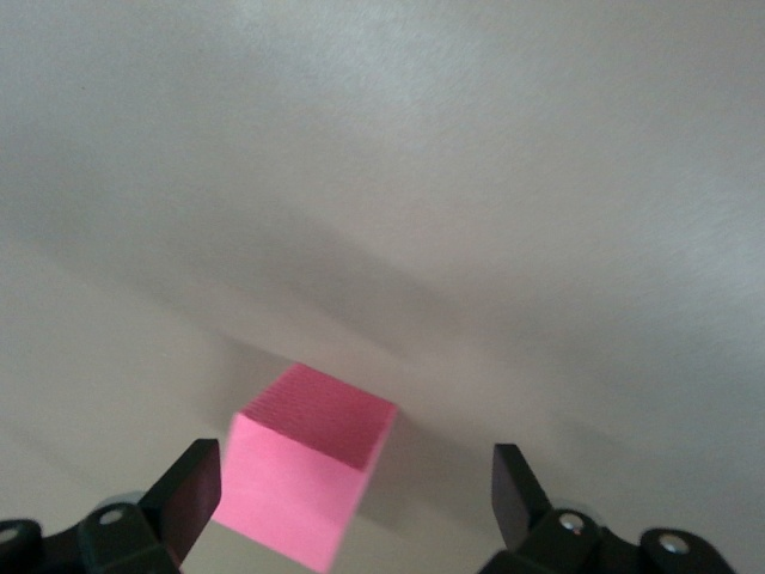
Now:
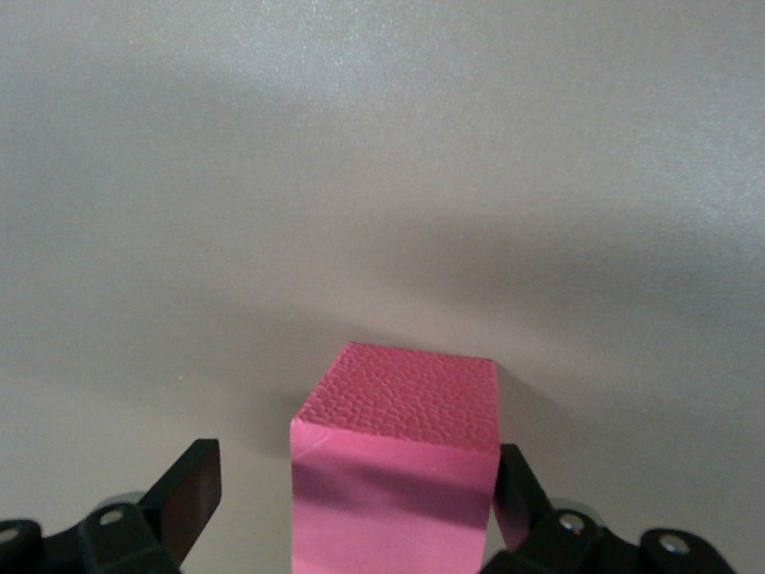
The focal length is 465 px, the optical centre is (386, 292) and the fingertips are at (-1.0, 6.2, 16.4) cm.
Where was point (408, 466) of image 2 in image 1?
[308, 467]
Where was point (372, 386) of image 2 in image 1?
[301, 402]
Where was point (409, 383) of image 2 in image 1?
[328, 406]
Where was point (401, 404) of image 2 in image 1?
[316, 421]
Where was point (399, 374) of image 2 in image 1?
[324, 398]
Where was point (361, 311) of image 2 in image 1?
[311, 342]
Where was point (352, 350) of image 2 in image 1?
[297, 370]
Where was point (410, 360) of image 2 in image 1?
[336, 389]
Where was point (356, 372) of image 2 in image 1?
[294, 388]
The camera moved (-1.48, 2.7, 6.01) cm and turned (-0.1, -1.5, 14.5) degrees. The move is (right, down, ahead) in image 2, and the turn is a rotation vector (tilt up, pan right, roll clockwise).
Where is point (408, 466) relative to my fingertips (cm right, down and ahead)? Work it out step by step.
In image 1: (308, 467)
Lens distortion: small
Without the rotation = (308, 467) rotated by (0.1, 1.5, -14.5) degrees = (366, 478)
Parallax in x = 366 - 408 = -42 px
Pixels from centre = 366 - 386 = -20 px
Depth = (focal length * move right - pixels from centre * move ahead) / parallax = (465 * (-1.48) - (-20) * 6.01) / (-42) = (-688.2 - (-120.2)) / (-42) = -568 / (-42) = 13.5 cm
Right of the camera = (x - centre x) * depth / focal length = (408 - 386) * 13.5 / 465 = 0.6 cm
Down from the camera = (y - centre y) * depth / focal length = (466 - 292) * 13.5 / 465 = 5.1 cm
From the fingertips = (right, down, depth) - fingertips = (0.6, 5.1, 13.5) - (-1.0, 6.2, 16.4) = (1.6, -1.1, -2.9) cm
If I closed now, would that point be between the fingertips? maybe
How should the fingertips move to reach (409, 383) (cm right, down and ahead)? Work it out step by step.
In image 1: (328, 406)
Lens distortion: small
Without the rotation = (328, 406) rotated by (0.1, 1.5, -14.5) degrees = (370, 414)
Parallax in x = 370 - 409 = -39 px
Pixels from centre = 370 - 386 = -16 px
Depth = (focal length * move right - pixels from centre * move ahead) / parallax = (465 * (-1.48) - (-16) * 6.01) / (-39) = (-688.2 - (-96.16)) / (-39) = -592.04 / (-39) = 15.2 cm
Right of the camera = (x - centre x) * depth / focal length = (409 - 386) * 15.2 / 465 = 0.8 cm
Down from the camera = (y - centre y) * depth / focal length = (383 - 292) * 15.2 / 465 = 3.0 cm
From the fingertips = (right, down, depth) - fingertips = (0.8, 3.0, 15.2) - (-1.0, 6.2, 16.4) = (1.8, -3.2, -1.2) cm
If I closed now, would that point be between the fingertips? no
